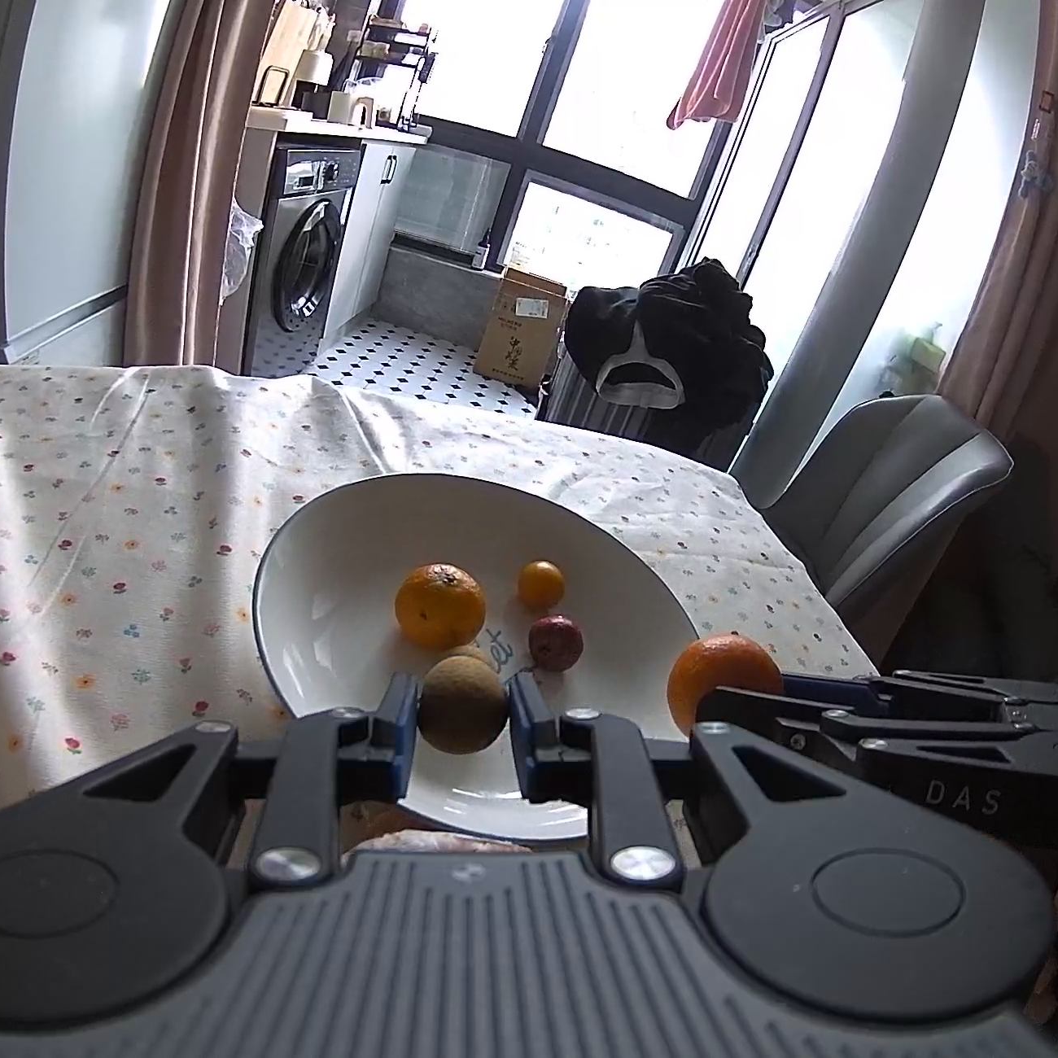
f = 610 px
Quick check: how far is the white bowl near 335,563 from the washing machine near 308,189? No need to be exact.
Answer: 1613 millimetres
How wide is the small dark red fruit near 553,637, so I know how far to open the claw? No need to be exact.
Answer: 26 millimetres
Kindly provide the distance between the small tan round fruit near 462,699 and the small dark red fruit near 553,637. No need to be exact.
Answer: 151 millimetres
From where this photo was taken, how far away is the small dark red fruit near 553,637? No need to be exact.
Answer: 281 millimetres
